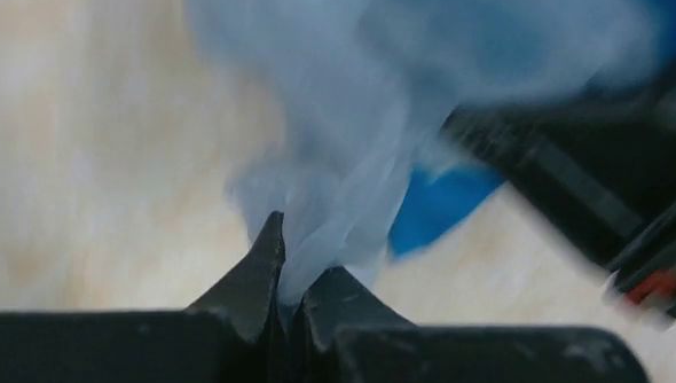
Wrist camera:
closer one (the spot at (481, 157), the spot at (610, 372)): the spot at (610, 372)
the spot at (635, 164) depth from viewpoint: 173 millimeters
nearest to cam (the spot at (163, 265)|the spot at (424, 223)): the spot at (163, 265)
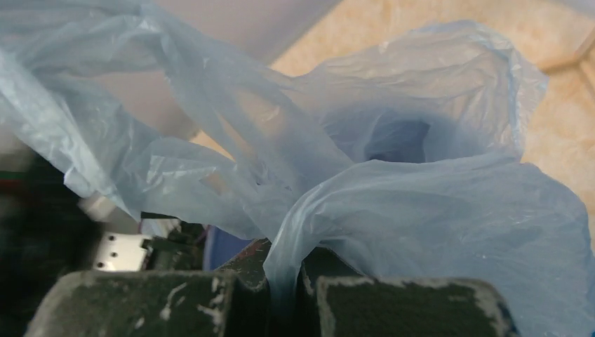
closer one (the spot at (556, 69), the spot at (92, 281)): the spot at (92, 281)
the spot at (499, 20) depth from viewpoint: 525 millimeters
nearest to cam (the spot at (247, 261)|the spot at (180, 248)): the spot at (247, 261)
